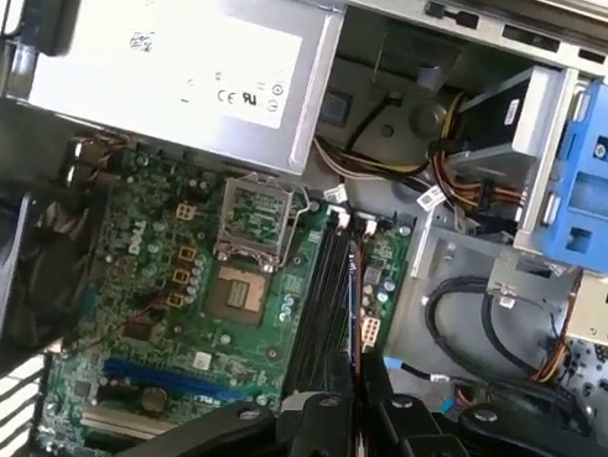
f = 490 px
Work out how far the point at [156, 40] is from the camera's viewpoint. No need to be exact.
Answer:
9 inches.
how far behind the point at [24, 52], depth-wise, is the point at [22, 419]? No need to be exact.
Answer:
6 inches.
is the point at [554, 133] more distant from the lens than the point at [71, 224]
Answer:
No.
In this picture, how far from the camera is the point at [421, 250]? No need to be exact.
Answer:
15 inches.
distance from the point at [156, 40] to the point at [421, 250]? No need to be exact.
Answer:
10 inches.
